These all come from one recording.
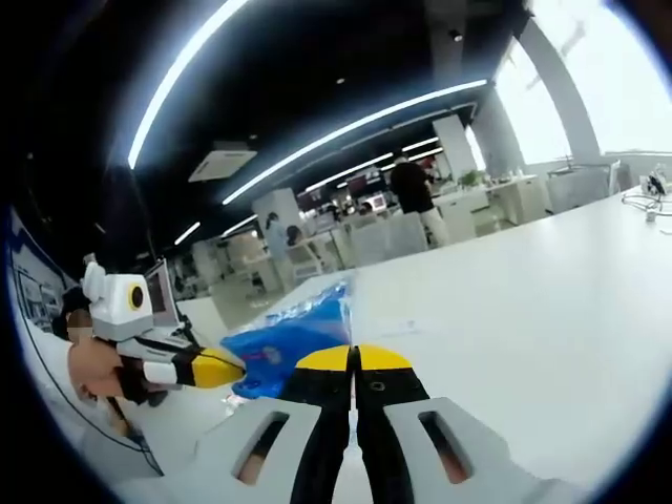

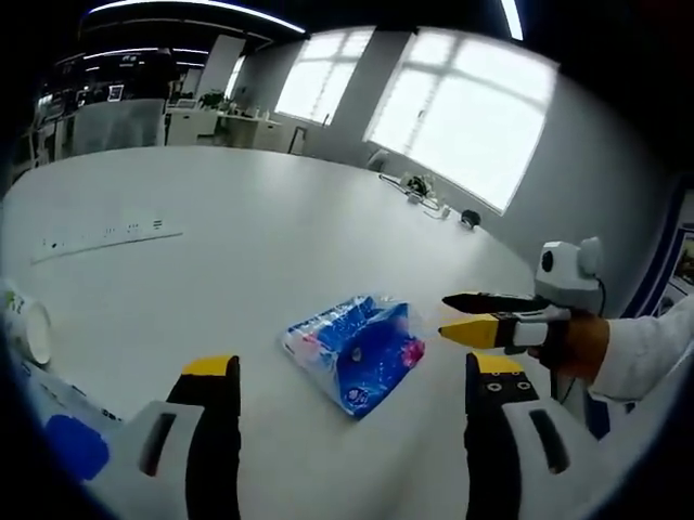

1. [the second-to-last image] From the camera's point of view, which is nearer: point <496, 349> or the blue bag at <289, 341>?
blue bag at <289, 341>
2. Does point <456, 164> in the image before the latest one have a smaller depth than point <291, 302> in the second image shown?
no
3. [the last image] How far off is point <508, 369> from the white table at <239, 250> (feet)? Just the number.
1.0
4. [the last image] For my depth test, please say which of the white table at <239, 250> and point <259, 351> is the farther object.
white table at <239, 250>
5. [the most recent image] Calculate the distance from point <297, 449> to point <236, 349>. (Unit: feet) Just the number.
0.3
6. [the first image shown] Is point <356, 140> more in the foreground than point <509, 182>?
no
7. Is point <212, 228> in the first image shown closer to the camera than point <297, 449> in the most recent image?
no
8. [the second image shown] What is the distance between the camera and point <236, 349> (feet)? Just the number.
0.6
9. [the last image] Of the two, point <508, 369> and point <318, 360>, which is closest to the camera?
point <508, 369>
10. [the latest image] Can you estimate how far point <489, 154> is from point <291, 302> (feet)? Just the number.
7.0
